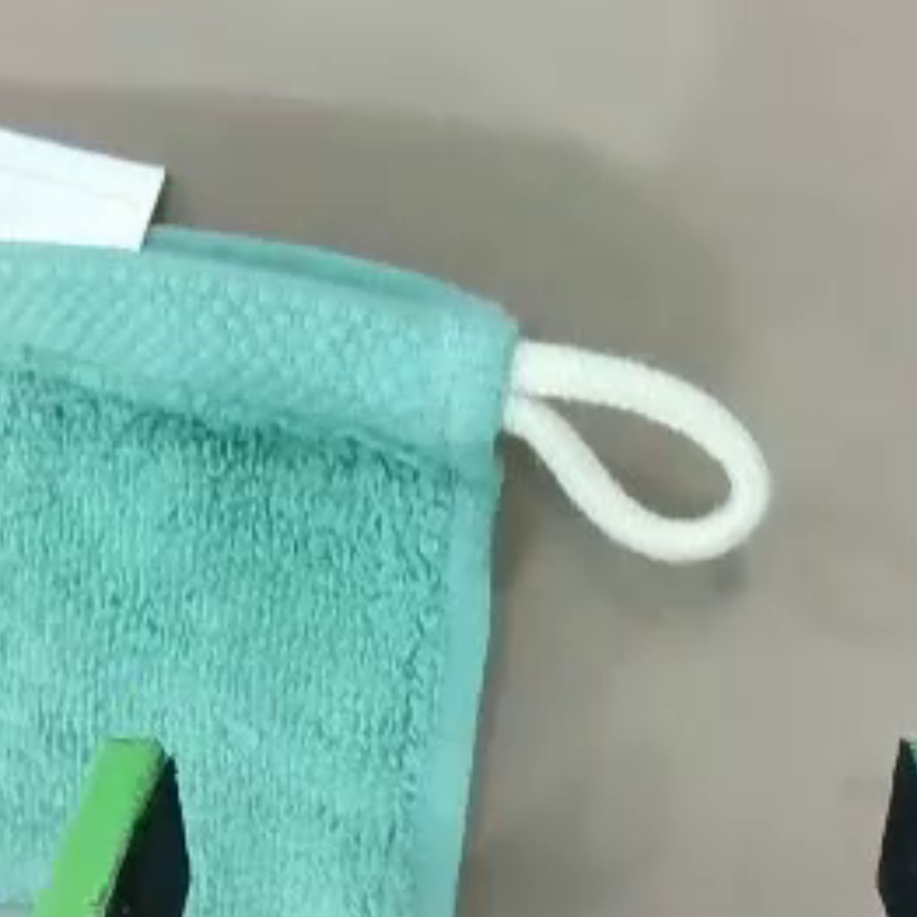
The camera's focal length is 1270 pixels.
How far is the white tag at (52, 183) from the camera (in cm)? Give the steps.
Physical size ≈ 1.3 cm
Endpoints: (38, 241), (62, 146)
Apparent size = √((62 − 38)² + (241 − 146)²) = 98 px
Depth = focal length × physical size / apparent size = 1270 × 1.3 / 98 = 16.8 cm
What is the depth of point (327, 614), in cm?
17.2
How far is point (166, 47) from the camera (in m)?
0.159
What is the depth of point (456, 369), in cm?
15.4
